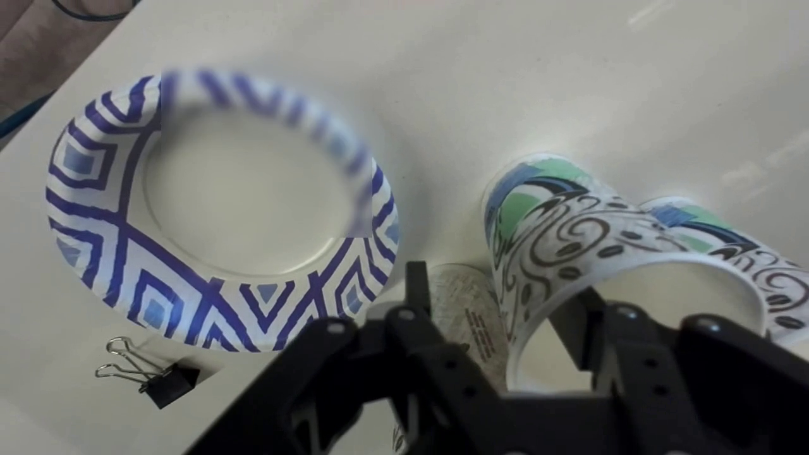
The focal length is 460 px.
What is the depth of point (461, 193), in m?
0.250
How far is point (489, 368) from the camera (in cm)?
20.0
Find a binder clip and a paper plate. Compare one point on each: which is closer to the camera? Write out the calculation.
Binder clip: at (167, 383), depth ≈ 29.8 cm
Paper plate: at (215, 310), depth ≈ 25.1 cm
Comparison: 25.1 < 29.8
Answer: paper plate
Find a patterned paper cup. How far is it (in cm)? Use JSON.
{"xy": [574, 241], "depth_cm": 15.2}
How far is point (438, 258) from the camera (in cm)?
27.4
